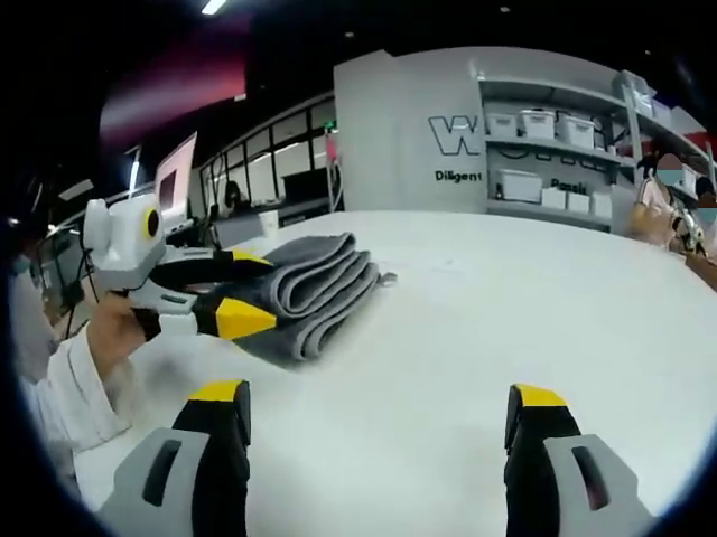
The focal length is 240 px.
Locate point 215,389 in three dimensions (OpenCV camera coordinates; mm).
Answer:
(-67, 48, 77)

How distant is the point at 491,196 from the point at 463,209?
0.43 meters

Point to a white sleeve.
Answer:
(66, 387)

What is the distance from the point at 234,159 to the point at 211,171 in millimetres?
1346

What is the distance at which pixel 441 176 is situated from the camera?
2.37 meters

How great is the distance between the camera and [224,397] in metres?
0.07

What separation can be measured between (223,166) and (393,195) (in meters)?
4.92

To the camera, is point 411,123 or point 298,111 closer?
point 411,123

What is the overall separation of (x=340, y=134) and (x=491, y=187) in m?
1.89

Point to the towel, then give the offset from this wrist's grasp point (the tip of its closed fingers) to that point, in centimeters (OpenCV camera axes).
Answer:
(309, 291), offset (-7.2, -4.3, 9.6)

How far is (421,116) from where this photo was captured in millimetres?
2158

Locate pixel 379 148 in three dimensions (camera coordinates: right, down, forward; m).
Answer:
(0.081, -1.527, 2.475)

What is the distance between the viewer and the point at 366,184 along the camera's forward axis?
8.850 feet

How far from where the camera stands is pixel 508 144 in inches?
67.04

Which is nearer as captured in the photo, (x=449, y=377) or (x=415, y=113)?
(x=449, y=377)

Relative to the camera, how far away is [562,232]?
1.870 ft

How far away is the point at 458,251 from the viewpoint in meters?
0.45

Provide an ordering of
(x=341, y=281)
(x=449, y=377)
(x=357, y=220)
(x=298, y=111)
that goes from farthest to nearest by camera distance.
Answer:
(x=298, y=111), (x=357, y=220), (x=341, y=281), (x=449, y=377)

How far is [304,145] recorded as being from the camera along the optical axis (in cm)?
352.9
